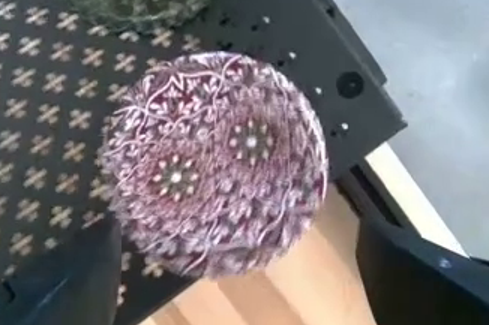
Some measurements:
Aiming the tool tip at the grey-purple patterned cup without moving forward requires 0.007m to the left and 0.007m up.
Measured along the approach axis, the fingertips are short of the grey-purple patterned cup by 0.026m.
